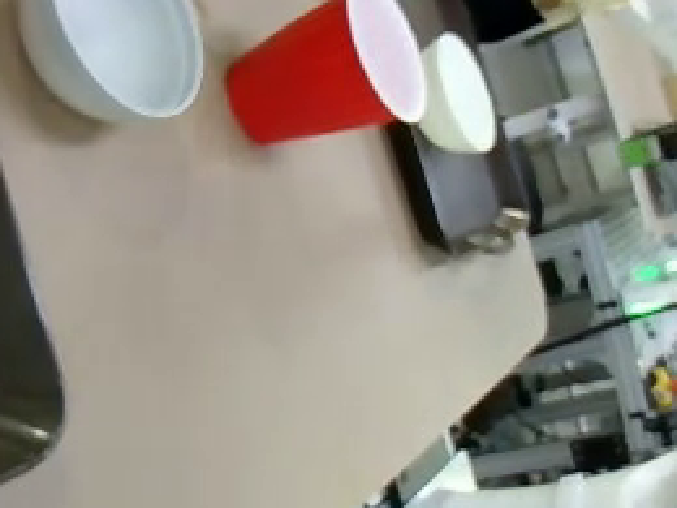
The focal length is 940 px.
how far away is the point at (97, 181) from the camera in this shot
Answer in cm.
46.9
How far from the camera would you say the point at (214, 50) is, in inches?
23.2
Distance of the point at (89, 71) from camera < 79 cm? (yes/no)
Yes
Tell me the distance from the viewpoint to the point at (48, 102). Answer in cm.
44.7
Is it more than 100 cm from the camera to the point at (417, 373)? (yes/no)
No
